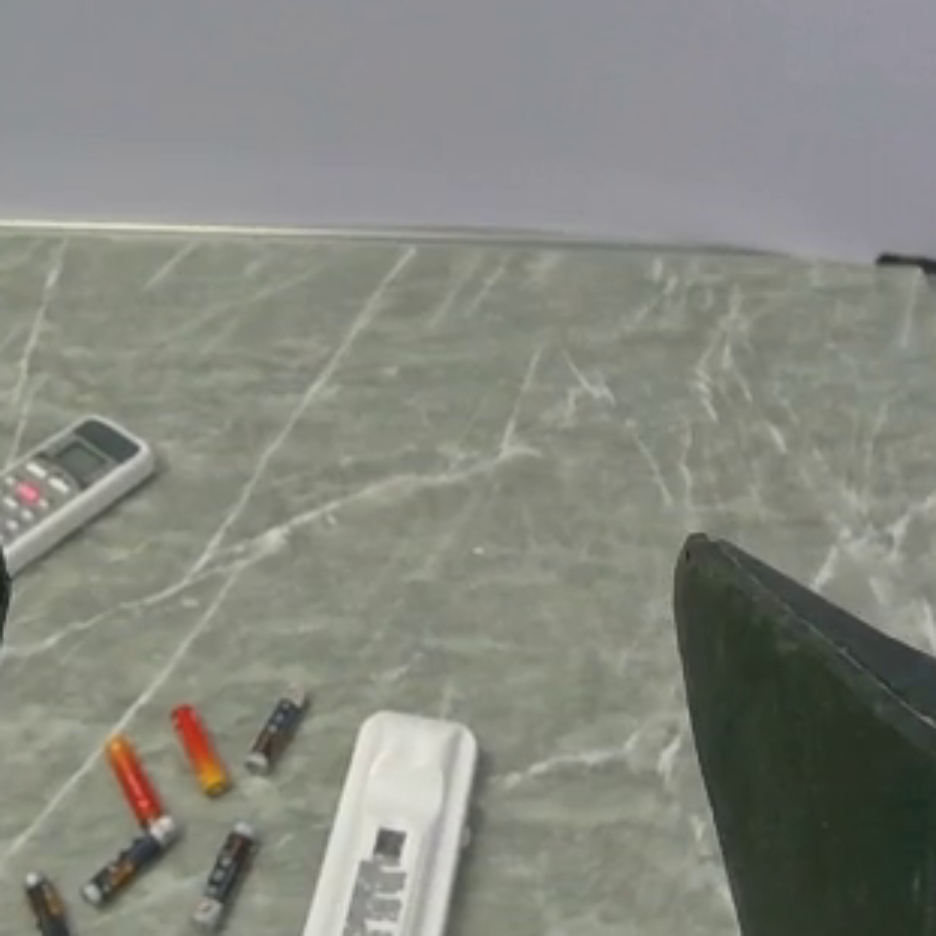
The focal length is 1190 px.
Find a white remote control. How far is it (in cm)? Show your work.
Location: (383, 883)
Edges: (319, 868), (454, 899)
Span in pixels = √((454 − 319)² + (899 − 868)²) = 139 px
Physical span ≈ 5.1 cm
Depth = focal length × physical span ÷ span in pixels = 1190 × 5.1 ÷ 139 = 43.7 cm
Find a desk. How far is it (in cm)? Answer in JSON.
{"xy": [744, 392], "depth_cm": 66.5}
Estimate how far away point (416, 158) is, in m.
0.79
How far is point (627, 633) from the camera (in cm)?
53.8
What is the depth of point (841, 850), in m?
0.10
